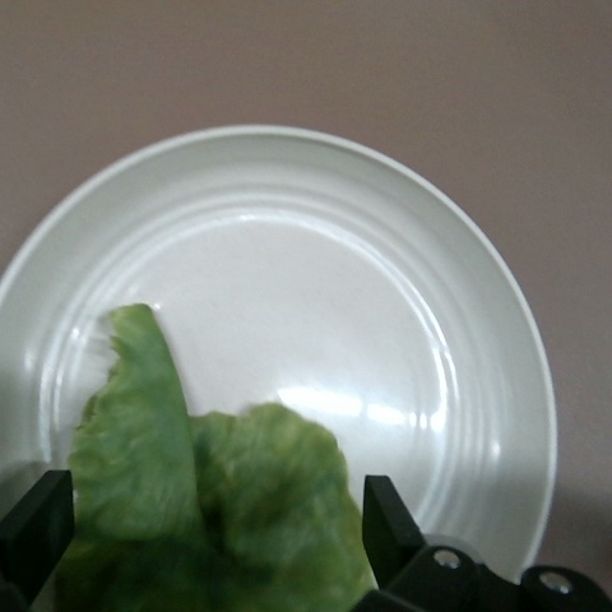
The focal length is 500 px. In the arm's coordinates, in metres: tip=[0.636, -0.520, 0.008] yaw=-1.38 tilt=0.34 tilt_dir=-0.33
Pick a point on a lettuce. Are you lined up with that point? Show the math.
Lettuce: at (221, 497)
Going straight down, the gripper lands at: (218, 498)
Error right in the image ≈ 0.001 m
Error up in the image ≈ 0.000 m
Image right, in the arm's axes = (cos(yaw), sin(yaw)) = (cos(-1.38), sin(-1.38)) = (0.190, -0.982)
Image up, in the arm's axes = (-sin(yaw), cos(yaw)) = (0.982, 0.190)
Move = error right * image right + error up * image up = 0.001 * (0.190, -0.982) + 0.000 * (0.982, 0.190) = (0.000, -0.001) m
Target = tip + move = (0.636, -0.520) + (0.000, -0.001) = (0.636, -0.521) m
Distance to move = sqrt(0.000^2 + (-0.001)^2) = 0.001 m
Lined up (within 0.02 m)? 0.001 < 0.02, so yes
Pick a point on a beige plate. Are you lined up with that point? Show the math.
Beige plate: at (348, 293)
Going straight down, the gripper lands at: (218, 498)
Error right in the image ≈ 0.053 m
Error up in the image ≈ 0.072 m
Image right, in the arm's axes = (cos(yaw), sin(yaw)) = (cos(-1.38), sin(-1.38)) = (0.190, -0.982)
Image up, in the arm's axes = (-sin(yaw), cos(yaw)) = (0.982, 0.190)
Move = error right * image right + error up * image up = 0.053 * (0.190, -0.982) + 0.072 * (0.982, 0.190) = (0.081, -0.038) m
Target = tip + move = (0.636, -0.520) + (0.081, -0.038) = (0.717, -0.558) m
Distance to move = sqrt(0.081^2 + (-0.038)^2) = 0.089 m
Lined up (within 0.02 m)? 0.089 >= 0.02, so no
